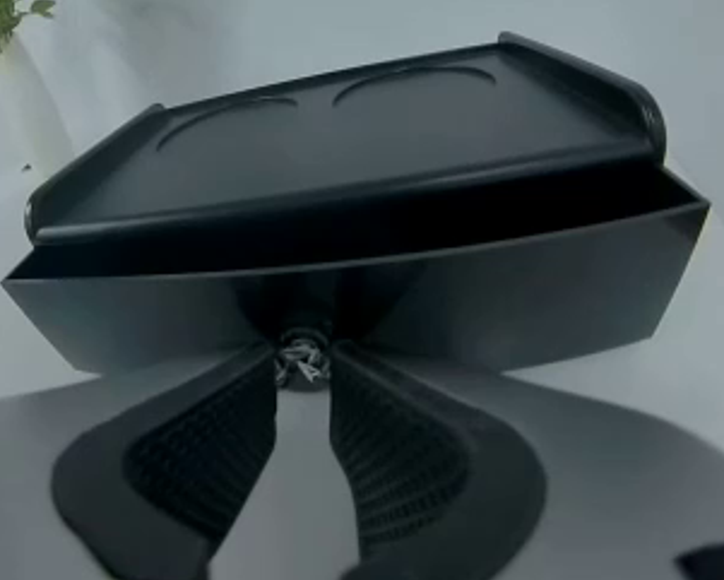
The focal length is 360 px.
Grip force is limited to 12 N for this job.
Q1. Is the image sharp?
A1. No, the image looks soft and somewhat blurry.

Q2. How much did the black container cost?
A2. I can't tell its price from the photo.

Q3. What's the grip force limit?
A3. The grip force limit is 12 N.

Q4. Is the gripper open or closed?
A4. It's open.

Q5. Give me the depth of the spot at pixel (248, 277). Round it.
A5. 4 inches

